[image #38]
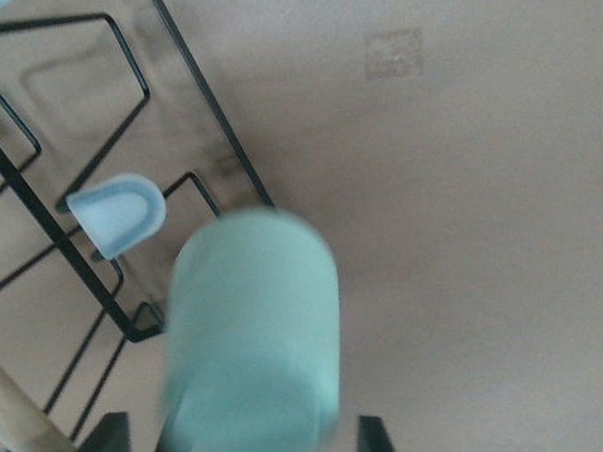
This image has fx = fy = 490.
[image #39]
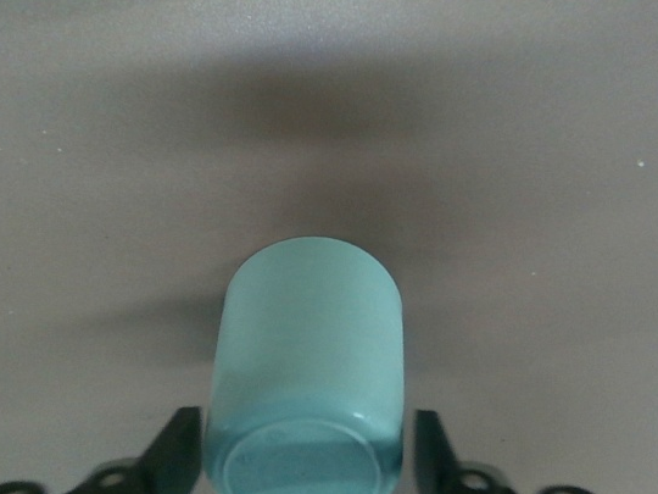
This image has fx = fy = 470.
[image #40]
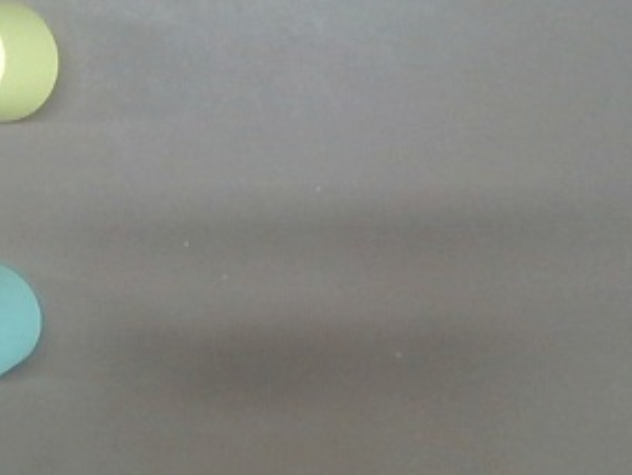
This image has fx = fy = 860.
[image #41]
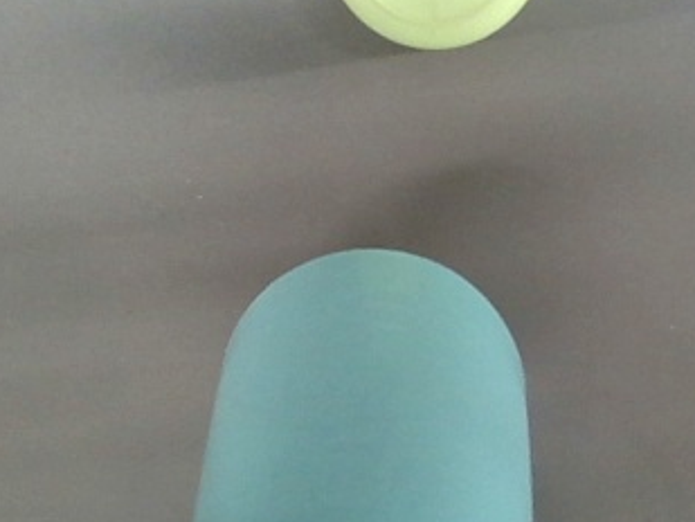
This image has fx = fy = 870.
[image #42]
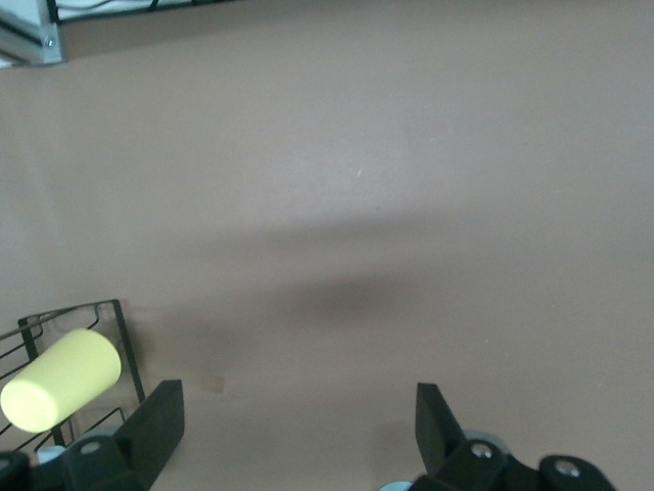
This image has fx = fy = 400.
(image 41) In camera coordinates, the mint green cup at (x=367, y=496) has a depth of 13.1 centimeters.
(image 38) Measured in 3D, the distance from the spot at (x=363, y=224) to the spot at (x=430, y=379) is 13.5 centimeters.
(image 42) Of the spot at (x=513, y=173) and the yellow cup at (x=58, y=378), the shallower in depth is the yellow cup at (x=58, y=378).
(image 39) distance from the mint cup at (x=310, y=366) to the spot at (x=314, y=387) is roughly 0.7 centimeters
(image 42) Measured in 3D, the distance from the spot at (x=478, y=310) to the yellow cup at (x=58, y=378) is 45.9 centimeters.
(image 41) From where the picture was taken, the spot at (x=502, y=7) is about 22.3 centimeters away.
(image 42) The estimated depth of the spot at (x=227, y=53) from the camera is 46.3 centimeters.
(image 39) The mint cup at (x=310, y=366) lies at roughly 12.7 centimeters from the camera.
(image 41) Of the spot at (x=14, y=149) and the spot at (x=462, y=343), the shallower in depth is the spot at (x=462, y=343).
